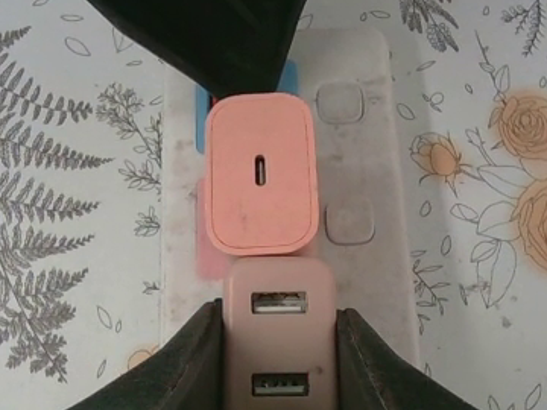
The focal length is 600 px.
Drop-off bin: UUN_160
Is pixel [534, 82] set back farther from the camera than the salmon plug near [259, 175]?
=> yes
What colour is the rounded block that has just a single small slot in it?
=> Salmon pink
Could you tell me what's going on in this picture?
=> Two pinkish blocks with USB-style ports sit in a line over a pale, rounded board. Dark gripper fingers reach in from the bottom, on either side of the nearer block. Everything is on a surface decorated with drawings of plants.
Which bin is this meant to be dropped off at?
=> UUN_160
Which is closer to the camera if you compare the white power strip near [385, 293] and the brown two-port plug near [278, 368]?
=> brown two-port plug
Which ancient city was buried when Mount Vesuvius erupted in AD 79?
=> The Roman city of Pompeii was buried by the eruption.
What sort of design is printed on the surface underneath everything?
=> Flowers, ferns and leaves
